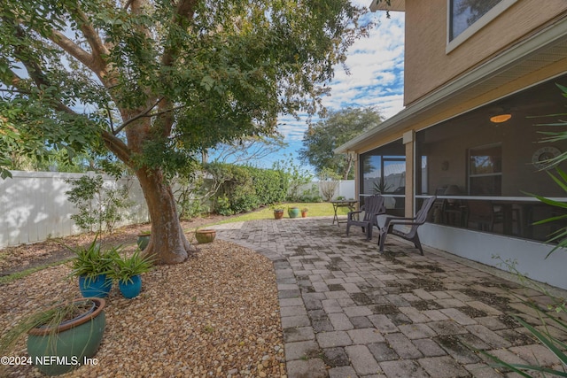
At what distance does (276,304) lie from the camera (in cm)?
273

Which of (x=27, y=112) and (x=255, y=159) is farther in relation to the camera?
(x=255, y=159)

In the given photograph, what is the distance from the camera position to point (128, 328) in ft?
7.73

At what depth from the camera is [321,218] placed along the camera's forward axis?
9664mm

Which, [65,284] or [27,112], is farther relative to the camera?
[65,284]

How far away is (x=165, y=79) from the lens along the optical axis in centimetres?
258

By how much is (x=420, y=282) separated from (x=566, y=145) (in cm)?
235

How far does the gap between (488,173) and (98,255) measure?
17.9 ft

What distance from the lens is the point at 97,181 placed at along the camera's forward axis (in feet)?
20.0

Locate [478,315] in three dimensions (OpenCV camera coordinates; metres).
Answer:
(1.90, 1.23, 2.40)

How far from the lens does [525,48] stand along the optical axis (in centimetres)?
250

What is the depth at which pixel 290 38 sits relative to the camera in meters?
3.48

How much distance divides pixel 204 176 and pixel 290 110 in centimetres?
678

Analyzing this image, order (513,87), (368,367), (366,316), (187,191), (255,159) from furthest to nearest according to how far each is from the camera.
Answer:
(255,159) > (187,191) > (513,87) > (366,316) > (368,367)

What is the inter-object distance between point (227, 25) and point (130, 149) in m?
2.67

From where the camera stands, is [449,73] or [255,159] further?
[255,159]

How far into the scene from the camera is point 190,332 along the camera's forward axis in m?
2.28

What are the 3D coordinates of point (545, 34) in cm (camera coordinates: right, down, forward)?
(248, -146, 233)

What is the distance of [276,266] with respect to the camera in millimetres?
3906

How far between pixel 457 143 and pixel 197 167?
17.9ft

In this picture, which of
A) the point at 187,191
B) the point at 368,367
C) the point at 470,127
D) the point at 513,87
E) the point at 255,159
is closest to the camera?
the point at 368,367

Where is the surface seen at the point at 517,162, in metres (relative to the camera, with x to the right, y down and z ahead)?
(3.22, -0.36, 3.39)

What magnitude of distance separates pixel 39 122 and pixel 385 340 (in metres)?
3.19
